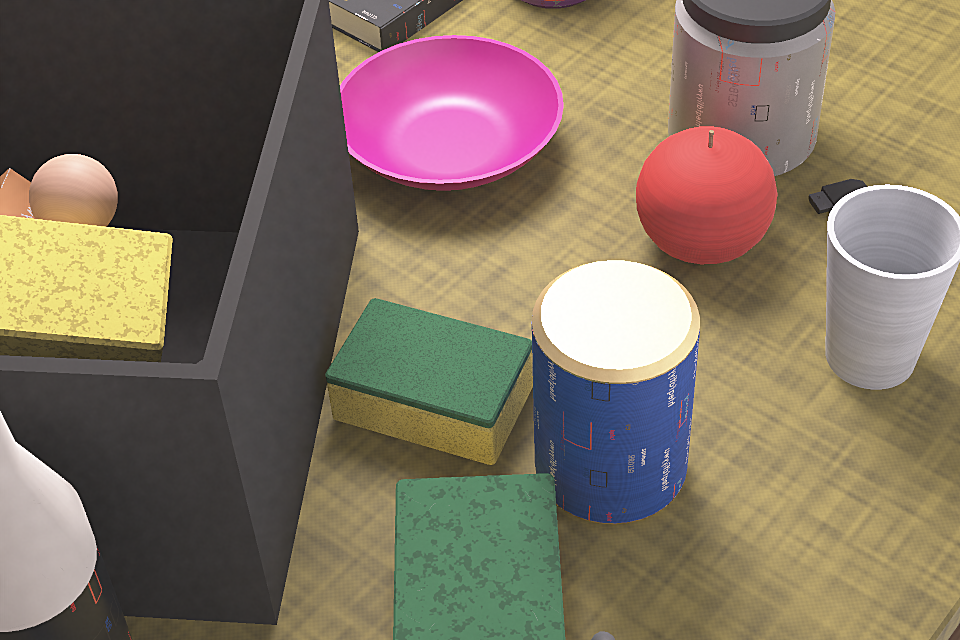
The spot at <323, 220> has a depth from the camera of 790 millimetres.
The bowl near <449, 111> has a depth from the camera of 959 millimetres.
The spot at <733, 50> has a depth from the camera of 843 millimetres.
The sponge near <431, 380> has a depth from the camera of 769 millimetres.
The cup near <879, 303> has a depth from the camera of 746 millimetres.
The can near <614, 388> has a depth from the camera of 673 millimetres.
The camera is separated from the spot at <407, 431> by 781 millimetres.
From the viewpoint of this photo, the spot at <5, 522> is 559 millimetres away.
